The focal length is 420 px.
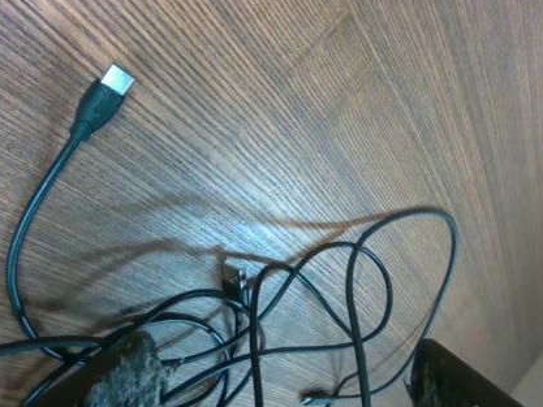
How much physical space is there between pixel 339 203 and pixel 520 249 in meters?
0.336

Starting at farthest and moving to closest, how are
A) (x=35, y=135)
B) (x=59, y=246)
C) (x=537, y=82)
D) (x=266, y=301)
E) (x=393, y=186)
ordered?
(x=537, y=82)
(x=393, y=186)
(x=266, y=301)
(x=59, y=246)
(x=35, y=135)

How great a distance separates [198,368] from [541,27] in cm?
32.3

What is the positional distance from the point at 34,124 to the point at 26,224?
3.6 centimetres

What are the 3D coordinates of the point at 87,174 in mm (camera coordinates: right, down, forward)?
(-67, -10, 158)

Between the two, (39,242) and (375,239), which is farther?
(375,239)

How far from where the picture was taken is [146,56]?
0.151 meters

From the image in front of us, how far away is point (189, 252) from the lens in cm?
20.2

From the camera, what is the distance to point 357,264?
29.0cm

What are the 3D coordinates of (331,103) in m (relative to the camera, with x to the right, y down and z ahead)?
(0.030, -0.050, 0.210)

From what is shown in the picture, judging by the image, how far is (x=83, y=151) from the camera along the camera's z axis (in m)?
0.154

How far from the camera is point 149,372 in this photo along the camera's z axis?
0.095m

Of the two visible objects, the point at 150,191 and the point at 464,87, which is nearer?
the point at 150,191

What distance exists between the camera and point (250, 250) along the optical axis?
0.224 m

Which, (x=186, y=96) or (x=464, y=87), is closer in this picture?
(x=186, y=96)

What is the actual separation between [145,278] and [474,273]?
1.156 ft

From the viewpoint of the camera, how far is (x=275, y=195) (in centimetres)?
21.7

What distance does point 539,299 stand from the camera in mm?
626

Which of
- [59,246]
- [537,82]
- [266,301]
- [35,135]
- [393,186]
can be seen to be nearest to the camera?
[35,135]

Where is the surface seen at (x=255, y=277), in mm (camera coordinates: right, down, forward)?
(-8, 42, 236)

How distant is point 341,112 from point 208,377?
0.562ft

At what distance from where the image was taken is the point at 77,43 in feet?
0.452

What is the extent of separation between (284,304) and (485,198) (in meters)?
0.213
